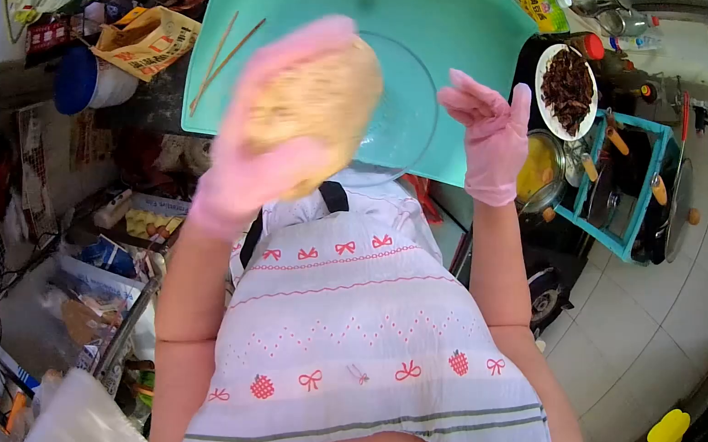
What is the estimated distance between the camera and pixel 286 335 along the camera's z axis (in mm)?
197

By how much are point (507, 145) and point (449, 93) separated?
85 millimetres

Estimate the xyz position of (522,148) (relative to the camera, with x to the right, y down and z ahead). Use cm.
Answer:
(17.3, -7.4, 24.5)

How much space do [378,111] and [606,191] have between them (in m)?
0.676

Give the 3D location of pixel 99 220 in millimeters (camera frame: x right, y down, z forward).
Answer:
(-783, 3, 601)

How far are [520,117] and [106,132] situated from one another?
49.56 inches

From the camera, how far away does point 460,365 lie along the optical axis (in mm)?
175

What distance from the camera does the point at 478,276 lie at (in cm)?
33.4

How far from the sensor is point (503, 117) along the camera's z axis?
0.850 ft

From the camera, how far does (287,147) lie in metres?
0.144

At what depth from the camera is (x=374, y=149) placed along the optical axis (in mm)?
538

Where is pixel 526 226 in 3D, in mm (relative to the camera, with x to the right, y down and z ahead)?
(442, 17, 624)

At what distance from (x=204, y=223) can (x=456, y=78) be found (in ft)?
0.908

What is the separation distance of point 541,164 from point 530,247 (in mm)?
242

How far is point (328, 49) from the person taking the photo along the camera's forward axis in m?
0.131

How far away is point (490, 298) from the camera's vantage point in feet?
1.027

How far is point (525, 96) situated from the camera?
9.26 inches

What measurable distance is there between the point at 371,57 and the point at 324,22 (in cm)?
3.7
